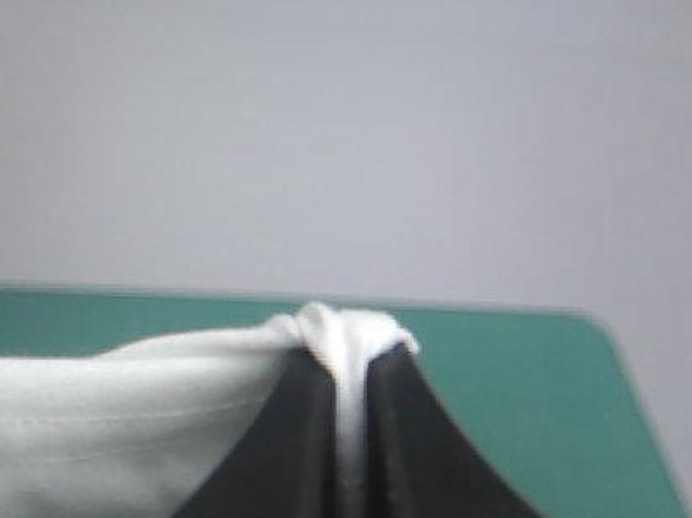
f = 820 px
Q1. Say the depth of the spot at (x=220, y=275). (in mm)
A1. 662 mm.

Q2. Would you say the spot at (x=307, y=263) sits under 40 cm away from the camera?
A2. no

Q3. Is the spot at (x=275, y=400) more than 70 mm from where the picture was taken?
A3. yes

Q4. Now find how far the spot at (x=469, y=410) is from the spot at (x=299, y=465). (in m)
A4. Roughly 0.55 m in a straight line.

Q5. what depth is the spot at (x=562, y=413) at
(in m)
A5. Around 0.64 m.

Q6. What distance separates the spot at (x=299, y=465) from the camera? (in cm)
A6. Looks like 9 cm.

